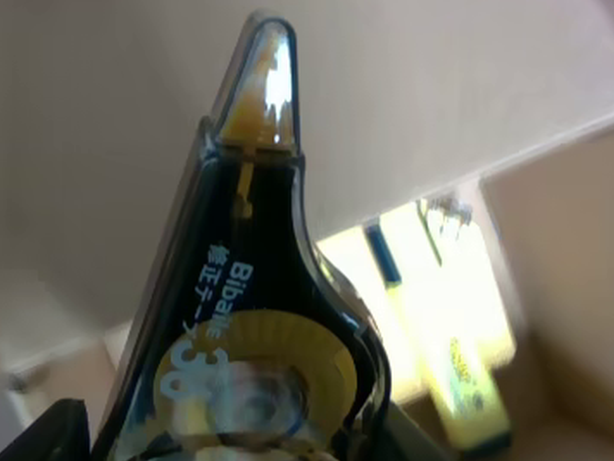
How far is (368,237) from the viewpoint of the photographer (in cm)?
22.9

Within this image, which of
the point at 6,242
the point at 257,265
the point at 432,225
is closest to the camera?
the point at 257,265

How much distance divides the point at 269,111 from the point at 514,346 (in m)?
0.222

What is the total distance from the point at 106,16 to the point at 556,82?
0.123 metres

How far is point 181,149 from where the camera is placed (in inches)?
5.72

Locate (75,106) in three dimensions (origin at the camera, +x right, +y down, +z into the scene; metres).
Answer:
(-0.062, -0.033, 0.142)

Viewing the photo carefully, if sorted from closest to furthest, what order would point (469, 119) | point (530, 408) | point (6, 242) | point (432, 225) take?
point (6, 242) → point (469, 119) → point (432, 225) → point (530, 408)

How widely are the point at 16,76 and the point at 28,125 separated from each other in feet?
0.047

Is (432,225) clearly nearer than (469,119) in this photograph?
No

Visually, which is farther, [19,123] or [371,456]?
[19,123]

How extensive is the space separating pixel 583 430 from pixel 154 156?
22.3 cm

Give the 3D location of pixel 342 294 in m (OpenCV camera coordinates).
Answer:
(0.005, 0.009, 0.079)

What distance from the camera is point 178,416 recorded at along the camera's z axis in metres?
0.077

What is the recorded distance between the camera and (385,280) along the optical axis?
233 mm

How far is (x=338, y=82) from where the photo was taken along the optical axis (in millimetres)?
154

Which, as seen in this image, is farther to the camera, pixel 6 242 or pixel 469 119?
pixel 469 119

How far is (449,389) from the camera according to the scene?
235 mm

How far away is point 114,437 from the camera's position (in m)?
0.078

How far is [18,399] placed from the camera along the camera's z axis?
0.721 ft

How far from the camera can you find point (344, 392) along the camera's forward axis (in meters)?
0.080

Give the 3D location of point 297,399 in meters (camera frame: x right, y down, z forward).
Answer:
(-0.002, 0.024, 0.078)

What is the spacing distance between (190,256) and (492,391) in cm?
19.9
